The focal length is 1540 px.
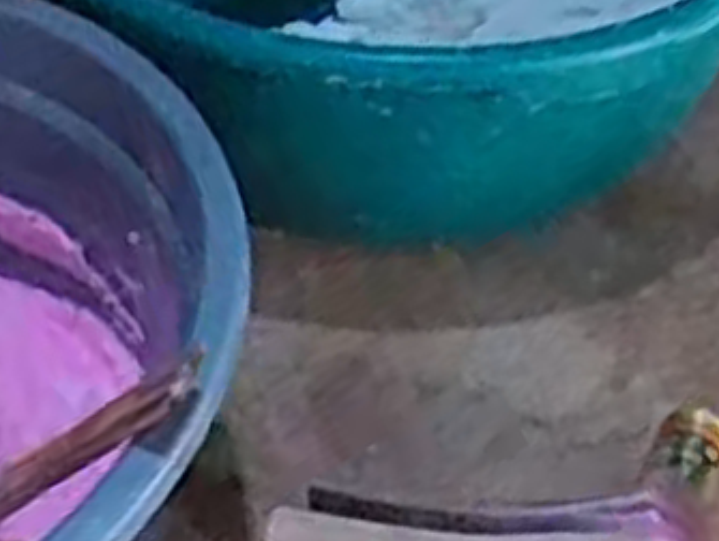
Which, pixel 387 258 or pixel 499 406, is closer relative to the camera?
pixel 499 406

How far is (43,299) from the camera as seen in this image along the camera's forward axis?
74.2 centimetres

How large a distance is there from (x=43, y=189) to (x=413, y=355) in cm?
19.3

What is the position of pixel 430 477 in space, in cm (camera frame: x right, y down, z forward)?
(3.2, 9.4, 70.0)

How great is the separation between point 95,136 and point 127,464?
0.212m

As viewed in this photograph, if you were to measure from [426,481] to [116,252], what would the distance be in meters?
0.172

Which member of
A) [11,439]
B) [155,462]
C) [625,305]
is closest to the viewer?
[155,462]

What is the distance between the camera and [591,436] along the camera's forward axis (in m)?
0.729

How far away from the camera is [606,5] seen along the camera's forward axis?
2.686 ft

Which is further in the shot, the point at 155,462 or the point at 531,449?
the point at 531,449

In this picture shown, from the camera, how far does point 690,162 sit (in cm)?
86.6

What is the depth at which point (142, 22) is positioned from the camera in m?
0.702

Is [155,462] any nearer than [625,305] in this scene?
Yes

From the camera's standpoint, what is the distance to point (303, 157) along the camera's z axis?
76.7cm

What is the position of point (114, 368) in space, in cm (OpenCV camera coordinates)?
(-11.0, 4.4, 70.6)

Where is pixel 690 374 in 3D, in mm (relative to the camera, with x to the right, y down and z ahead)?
(163, 52, 753)

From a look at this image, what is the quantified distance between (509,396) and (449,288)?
85 mm

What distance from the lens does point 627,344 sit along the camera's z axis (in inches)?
30.21

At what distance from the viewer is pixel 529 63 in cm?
67.3

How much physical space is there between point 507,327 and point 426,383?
5.0 cm

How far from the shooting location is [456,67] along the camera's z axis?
2.185 ft

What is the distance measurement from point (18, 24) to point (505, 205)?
0.275 metres

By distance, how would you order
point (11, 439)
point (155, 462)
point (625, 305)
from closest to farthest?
point (155, 462) < point (11, 439) < point (625, 305)
